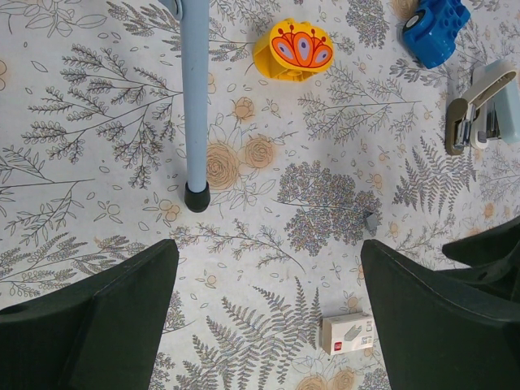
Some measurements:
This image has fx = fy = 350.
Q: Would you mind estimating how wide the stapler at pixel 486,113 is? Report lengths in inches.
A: 3.3
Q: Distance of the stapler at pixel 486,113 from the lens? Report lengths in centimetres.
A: 42.4
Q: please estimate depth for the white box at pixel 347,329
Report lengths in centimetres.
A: 33.8
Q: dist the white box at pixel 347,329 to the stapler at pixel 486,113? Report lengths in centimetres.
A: 31.1
